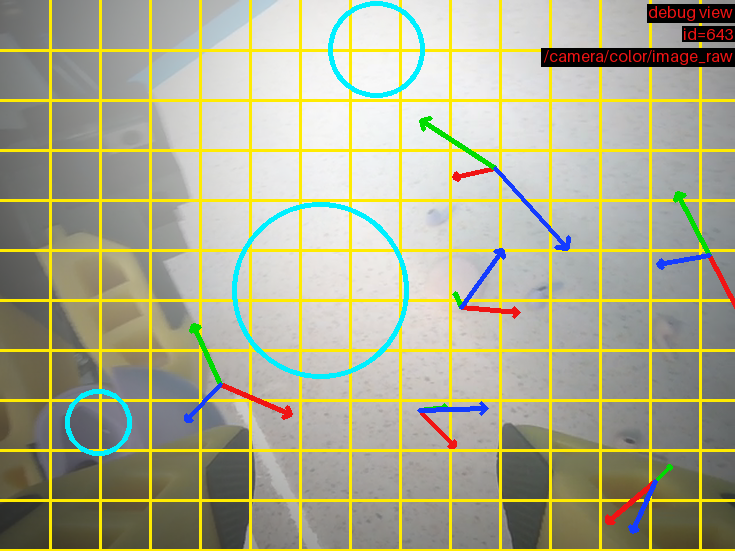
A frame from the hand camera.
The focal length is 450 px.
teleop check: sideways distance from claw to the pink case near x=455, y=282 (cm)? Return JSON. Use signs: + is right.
{"right_cm": 7.0}
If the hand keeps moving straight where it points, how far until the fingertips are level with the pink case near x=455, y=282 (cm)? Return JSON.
{"estimate_cm": 27.0}
